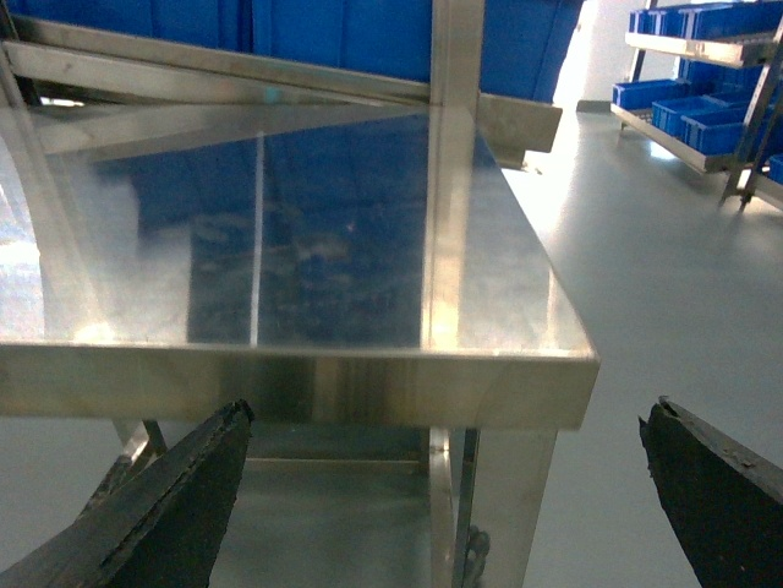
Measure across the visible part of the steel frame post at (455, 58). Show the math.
True size ≈ 6.6 cm
Edge pixels: (431, 58), (481, 60)
Size in pixels = √((481 - 431)² + (60 - 58)²) = 50 px
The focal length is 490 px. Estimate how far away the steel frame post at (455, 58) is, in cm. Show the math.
Distance from the camera = focal length · true size / size in pixels = 490 · 6.6 / 50 = 64.7 cm
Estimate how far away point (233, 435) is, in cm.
9.3
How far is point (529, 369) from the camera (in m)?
0.192
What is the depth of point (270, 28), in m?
0.702
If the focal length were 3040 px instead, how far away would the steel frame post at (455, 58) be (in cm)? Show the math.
Distance from the camera = focal length · true size / size in pixels = 3040 · 6.6 / 50 = 401.3 cm
